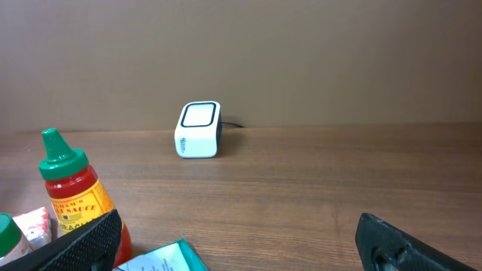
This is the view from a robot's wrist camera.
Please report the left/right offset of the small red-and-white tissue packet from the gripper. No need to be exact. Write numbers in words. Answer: left twelve inches
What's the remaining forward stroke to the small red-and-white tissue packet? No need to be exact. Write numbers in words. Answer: eight inches
